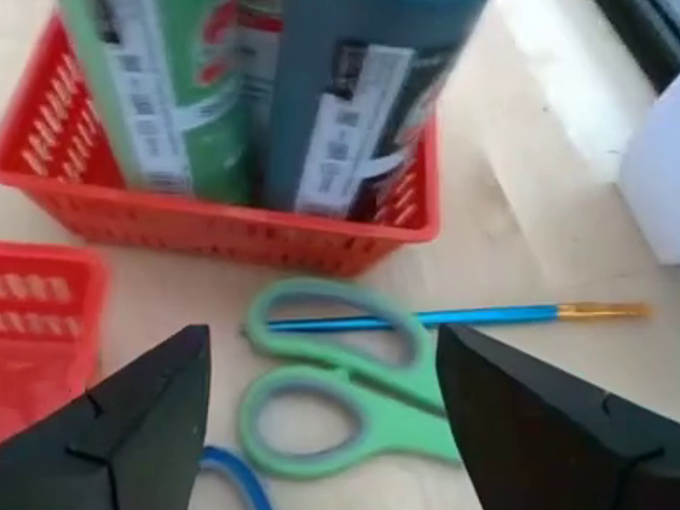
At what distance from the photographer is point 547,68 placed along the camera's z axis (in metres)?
0.32

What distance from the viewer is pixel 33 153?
0.19 metres

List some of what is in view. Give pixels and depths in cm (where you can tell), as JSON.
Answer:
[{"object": "thin brush", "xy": [472, 316]}, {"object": "green bottle", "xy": [144, 54], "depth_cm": 14.2}, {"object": "dark bottle", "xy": [379, 54], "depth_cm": 12.9}, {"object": "red tray", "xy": [214, 219], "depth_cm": 18.5}]

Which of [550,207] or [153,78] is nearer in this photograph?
[153,78]

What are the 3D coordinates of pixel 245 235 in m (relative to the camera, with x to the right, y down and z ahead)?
(-0.034, -0.007, 0.197)

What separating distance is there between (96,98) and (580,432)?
0.514ft

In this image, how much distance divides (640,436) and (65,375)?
18.7 cm

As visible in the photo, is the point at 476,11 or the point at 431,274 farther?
the point at 431,274

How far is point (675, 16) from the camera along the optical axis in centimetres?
32.6

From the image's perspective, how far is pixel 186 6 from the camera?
137 mm

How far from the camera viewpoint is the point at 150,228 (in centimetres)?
19.9

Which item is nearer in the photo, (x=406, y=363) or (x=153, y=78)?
(x=153, y=78)

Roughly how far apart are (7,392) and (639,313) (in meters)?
0.25

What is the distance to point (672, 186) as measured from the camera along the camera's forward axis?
24.8 cm

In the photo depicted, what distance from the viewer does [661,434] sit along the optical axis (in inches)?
2.69

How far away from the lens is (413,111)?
0.499 ft

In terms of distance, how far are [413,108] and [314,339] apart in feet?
0.34

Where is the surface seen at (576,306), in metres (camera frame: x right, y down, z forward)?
(0.097, 0.021, 0.246)
